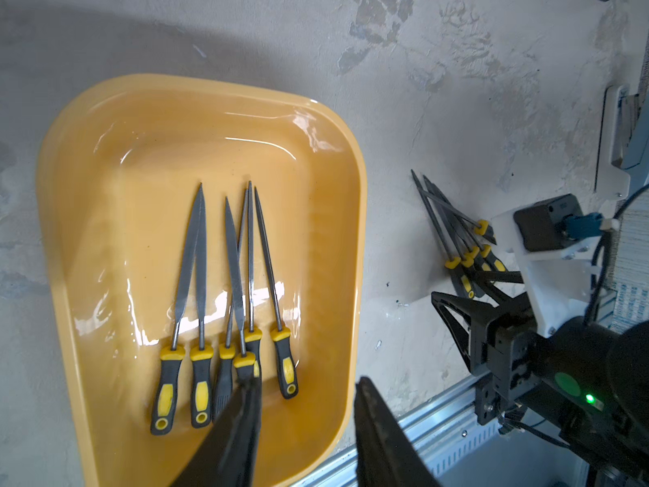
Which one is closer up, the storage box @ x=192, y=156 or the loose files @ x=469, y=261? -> the storage box
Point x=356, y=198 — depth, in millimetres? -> ~182 millimetres
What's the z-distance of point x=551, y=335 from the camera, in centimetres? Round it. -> ~22 centimetres
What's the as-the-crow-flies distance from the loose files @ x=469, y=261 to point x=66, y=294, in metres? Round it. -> ~0.36 metres
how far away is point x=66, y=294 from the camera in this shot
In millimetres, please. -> ~118 millimetres
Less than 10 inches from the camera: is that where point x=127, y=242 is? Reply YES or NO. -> YES
